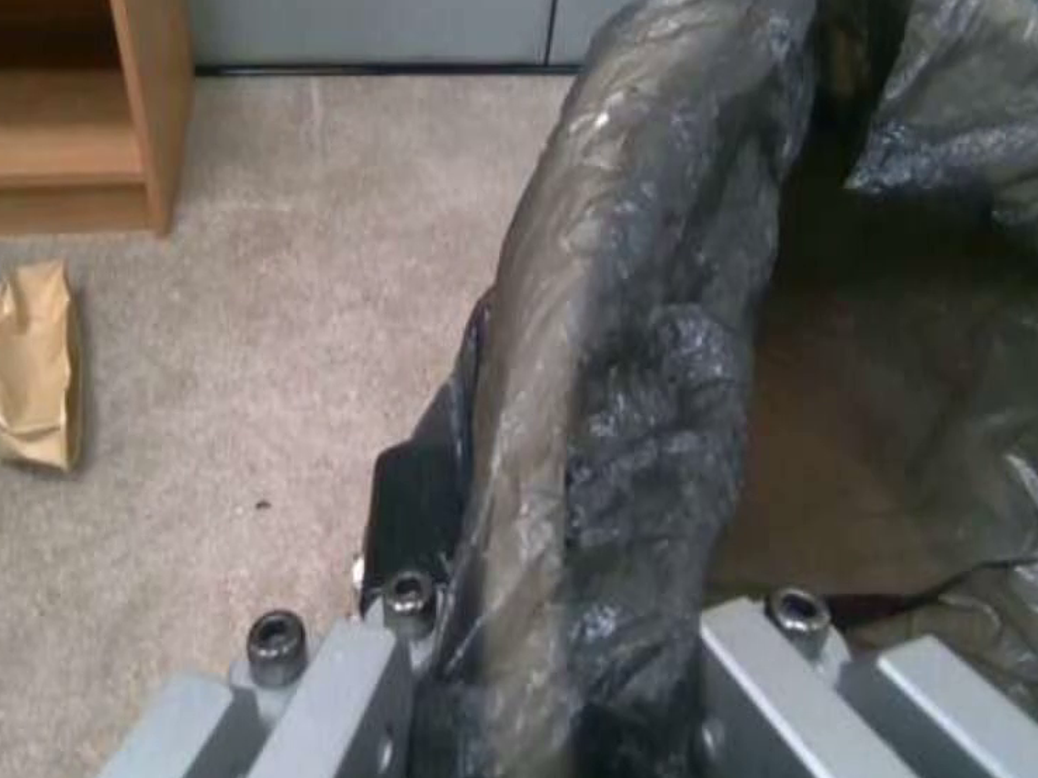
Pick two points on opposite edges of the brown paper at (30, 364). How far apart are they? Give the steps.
Real size ≈ 19.4 cm
Edge pixels: (30, 265), (30, 462)
Size in the image = 462 − 265 = 197 px
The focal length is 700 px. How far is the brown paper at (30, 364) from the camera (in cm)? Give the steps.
Depth = focal length × real size / size in the image = 700 × 19.4 / 197 = 68.9 cm
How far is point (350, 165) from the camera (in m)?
1.01
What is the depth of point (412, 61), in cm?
115.3
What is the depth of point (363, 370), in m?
0.79
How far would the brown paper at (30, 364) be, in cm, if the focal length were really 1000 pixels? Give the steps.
Depth = focal length × real size / size in the image = 1000 × 19.4 / 197 = 98.5 cm
